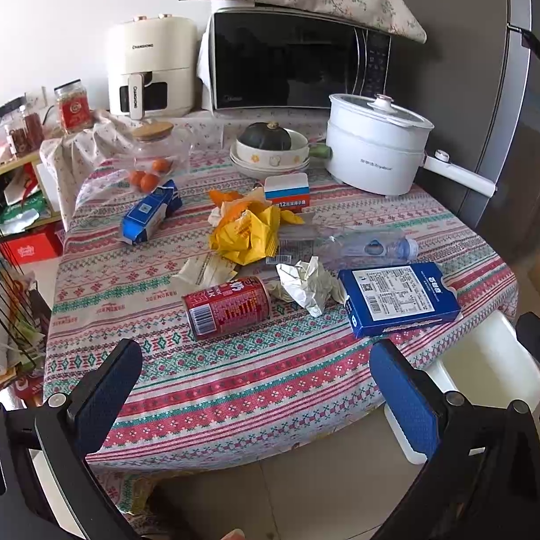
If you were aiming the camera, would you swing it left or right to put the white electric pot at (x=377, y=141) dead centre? Right.
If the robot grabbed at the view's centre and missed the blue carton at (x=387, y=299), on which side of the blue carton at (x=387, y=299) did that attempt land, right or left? Left.
